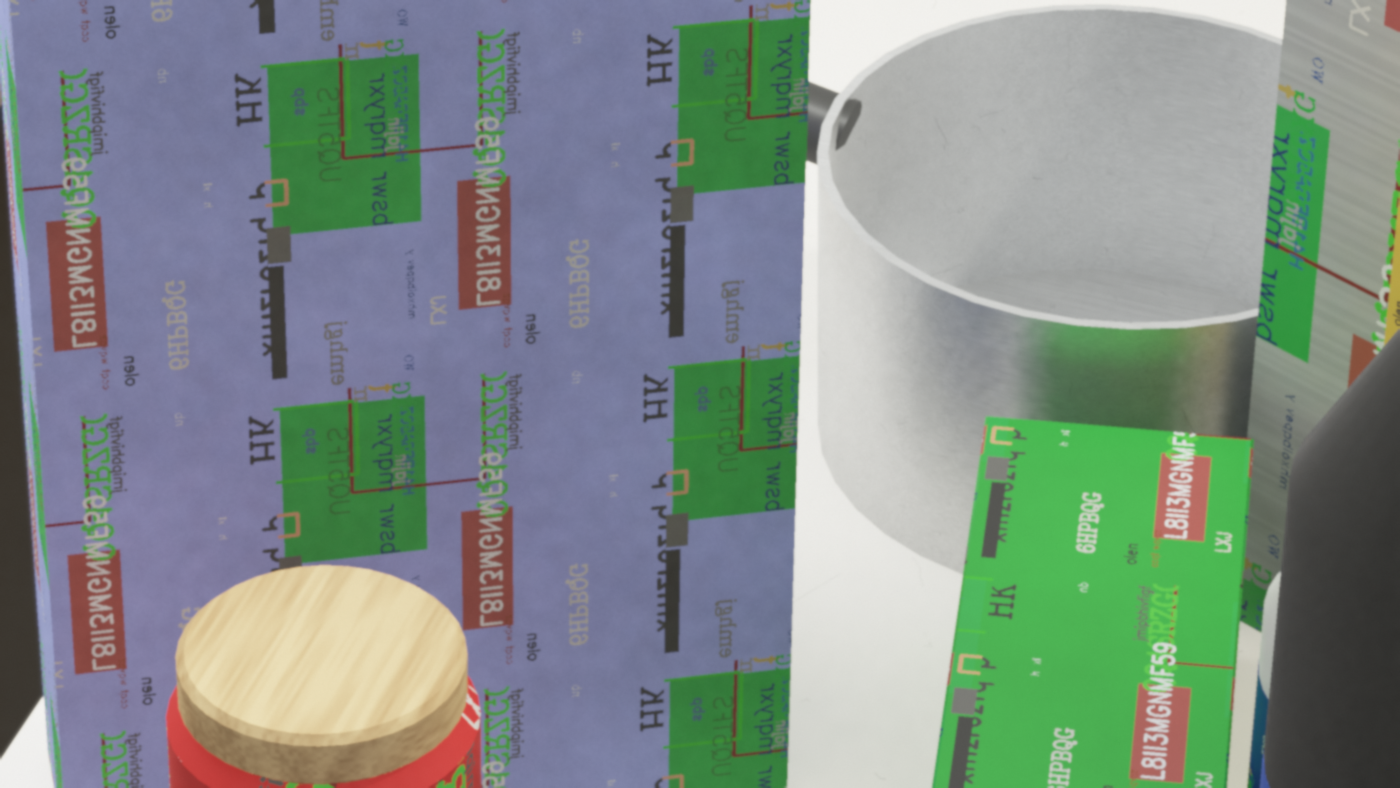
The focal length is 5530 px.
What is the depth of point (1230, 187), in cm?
165.6
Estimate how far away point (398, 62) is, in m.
1.33
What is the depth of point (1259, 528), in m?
1.53
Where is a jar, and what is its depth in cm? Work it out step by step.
Pixel: (323, 687)
Endpoints: (177, 676), (467, 676)
Apparent span = 467 − 177 = 290 px
Real span ≈ 6.8 cm
Depth = focal length × real span / apparent span = 5530 × 6.8 / 290 = 129.7 cm
